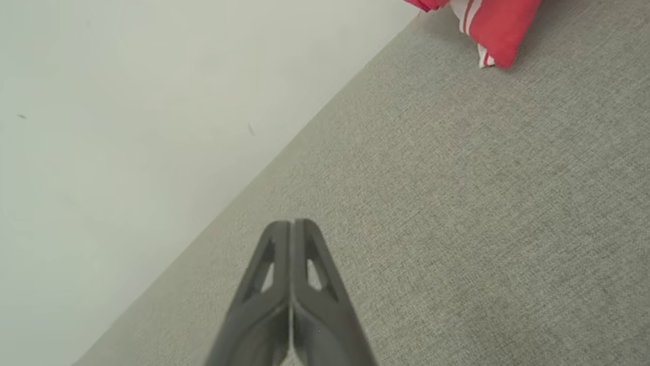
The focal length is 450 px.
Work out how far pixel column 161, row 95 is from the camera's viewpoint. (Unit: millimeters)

Somewhere near 610 millimeters.

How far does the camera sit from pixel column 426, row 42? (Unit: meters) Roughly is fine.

0.40 meters from the camera.

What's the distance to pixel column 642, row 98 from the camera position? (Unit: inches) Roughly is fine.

Maybe 8 inches.

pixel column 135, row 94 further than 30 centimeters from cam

Yes

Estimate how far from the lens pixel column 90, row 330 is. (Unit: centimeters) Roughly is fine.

76 centimeters from the camera.

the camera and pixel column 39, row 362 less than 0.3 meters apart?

No

